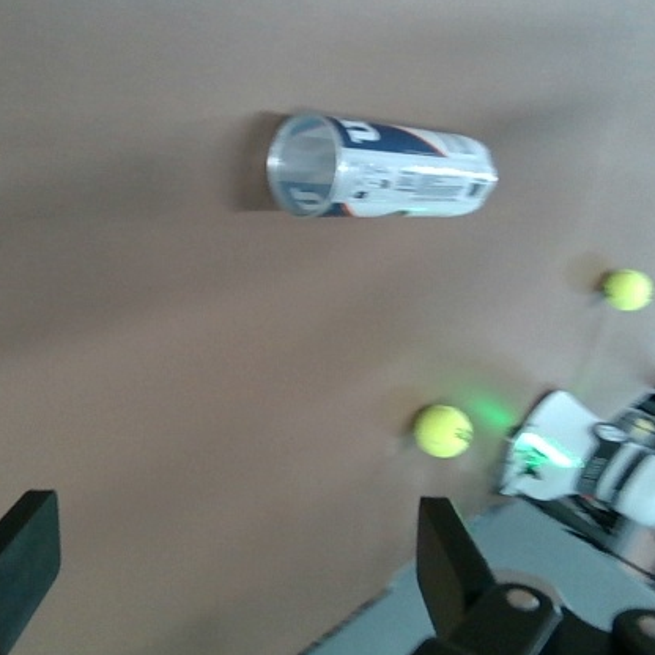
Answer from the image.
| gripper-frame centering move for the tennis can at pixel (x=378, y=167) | right 8 cm / up 13 cm |
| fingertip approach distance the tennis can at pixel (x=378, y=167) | 30 cm |
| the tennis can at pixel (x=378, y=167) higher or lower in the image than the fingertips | higher |
